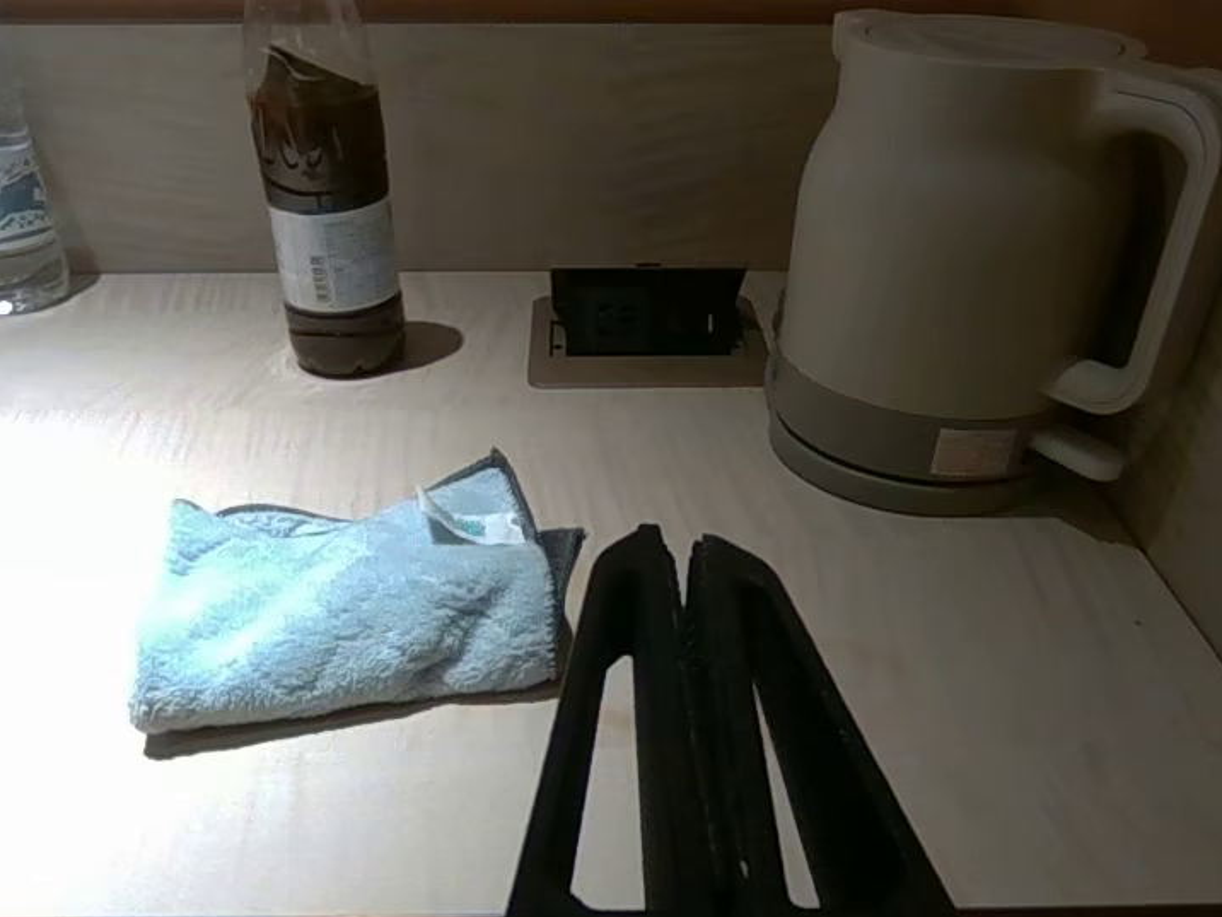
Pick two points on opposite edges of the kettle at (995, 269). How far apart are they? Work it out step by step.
Physical size ≈ 16.8 cm
Opposite edges: (795, 234), (1205, 307)
Apparent size = √((1205 - 795)² + (307 - 234)²) = 416 px
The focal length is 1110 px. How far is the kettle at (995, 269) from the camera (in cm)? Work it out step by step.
Distance from the camera = focal length × physical size / apparent size = 1110 × 16.8 / 416 = 44.8 cm
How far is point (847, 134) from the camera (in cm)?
45.1
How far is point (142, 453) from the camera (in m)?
0.543
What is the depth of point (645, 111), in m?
0.678
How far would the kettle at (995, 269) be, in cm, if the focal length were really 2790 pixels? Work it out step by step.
Distance from the camera = focal length × physical size / apparent size = 2790 × 16.8 / 416 = 112.7 cm
